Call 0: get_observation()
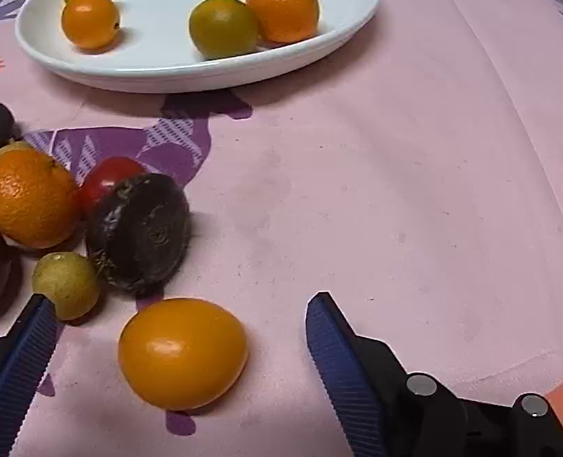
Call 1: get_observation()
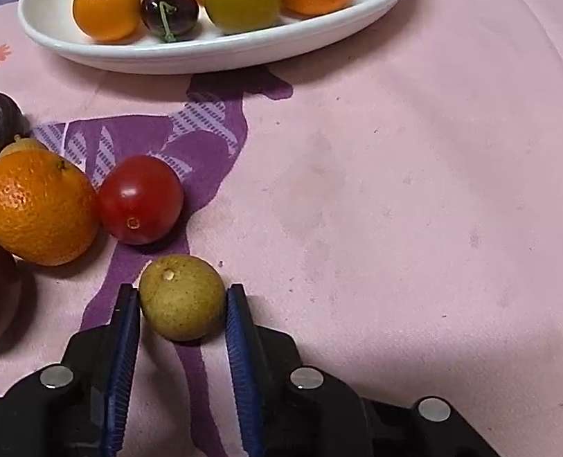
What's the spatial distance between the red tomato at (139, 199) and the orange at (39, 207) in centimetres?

3.2 cm

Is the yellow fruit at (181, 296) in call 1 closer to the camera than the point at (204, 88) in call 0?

yes

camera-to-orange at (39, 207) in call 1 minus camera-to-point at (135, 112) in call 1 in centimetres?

-6.4 cm

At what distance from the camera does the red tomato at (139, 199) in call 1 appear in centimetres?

12.8 cm

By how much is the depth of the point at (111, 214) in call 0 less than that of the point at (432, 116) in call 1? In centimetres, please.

4.0 cm

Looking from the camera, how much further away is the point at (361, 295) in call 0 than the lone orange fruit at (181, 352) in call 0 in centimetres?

4.1 cm

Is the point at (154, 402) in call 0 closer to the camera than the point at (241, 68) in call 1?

yes

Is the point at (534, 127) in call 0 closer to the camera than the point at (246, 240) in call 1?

no

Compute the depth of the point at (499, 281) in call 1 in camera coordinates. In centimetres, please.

12.8 cm

